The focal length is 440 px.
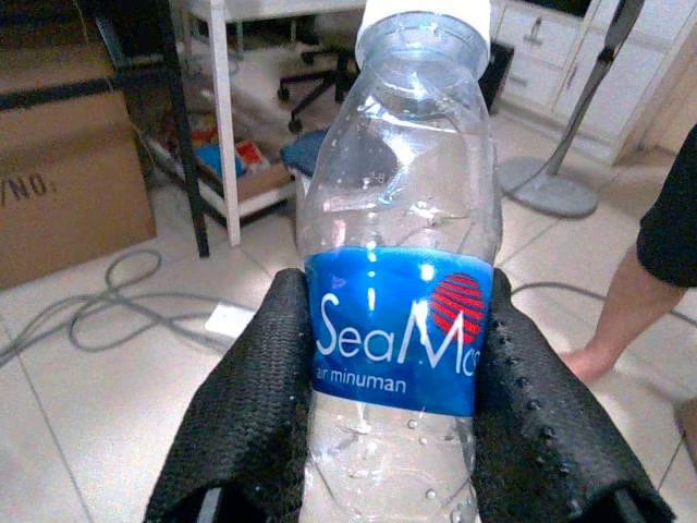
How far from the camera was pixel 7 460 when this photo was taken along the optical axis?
2.454 feet

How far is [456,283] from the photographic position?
7.0cm

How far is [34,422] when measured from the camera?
2.611 ft

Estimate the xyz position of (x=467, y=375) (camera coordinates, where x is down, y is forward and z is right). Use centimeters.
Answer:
(1.9, 7.1, 1.9)

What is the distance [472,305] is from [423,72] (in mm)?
45

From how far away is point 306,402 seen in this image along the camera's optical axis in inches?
2.65

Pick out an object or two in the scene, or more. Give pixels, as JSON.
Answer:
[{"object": "clear bottle", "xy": [400, 250]}]

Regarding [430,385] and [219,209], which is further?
[219,209]

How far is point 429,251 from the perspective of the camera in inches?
2.78

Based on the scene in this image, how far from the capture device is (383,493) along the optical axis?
0.229ft

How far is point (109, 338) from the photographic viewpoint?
0.93 meters

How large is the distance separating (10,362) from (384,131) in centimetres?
106.9

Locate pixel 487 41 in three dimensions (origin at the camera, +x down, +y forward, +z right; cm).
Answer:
(-4.4, 8.9, 2.8)

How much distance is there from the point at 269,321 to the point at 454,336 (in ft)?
0.10

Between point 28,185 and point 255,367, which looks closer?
point 255,367

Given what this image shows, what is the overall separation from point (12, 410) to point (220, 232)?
1.951 ft

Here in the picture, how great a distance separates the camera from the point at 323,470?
0.234 ft

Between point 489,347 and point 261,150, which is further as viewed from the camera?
point 261,150
